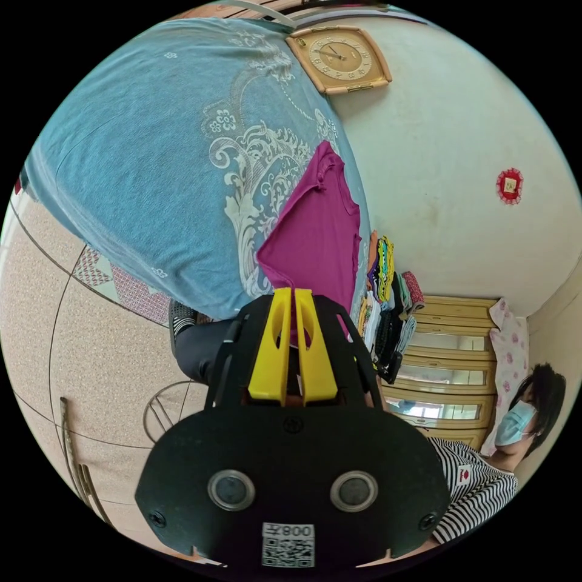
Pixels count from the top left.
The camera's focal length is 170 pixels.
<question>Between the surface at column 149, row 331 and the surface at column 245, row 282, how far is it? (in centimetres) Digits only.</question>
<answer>71.5</answer>
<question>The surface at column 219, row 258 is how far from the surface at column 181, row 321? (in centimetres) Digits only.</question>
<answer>63.9</answer>
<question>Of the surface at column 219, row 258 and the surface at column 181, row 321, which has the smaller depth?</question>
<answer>surface at column 219, row 258</answer>
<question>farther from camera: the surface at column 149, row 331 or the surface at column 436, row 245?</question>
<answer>surface at column 436, row 245</answer>
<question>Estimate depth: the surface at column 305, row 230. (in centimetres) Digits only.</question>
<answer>42.6</answer>
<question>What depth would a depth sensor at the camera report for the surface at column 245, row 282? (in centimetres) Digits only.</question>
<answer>26.8</answer>
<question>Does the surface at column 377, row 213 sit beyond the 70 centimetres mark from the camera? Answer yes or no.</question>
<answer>Yes</answer>
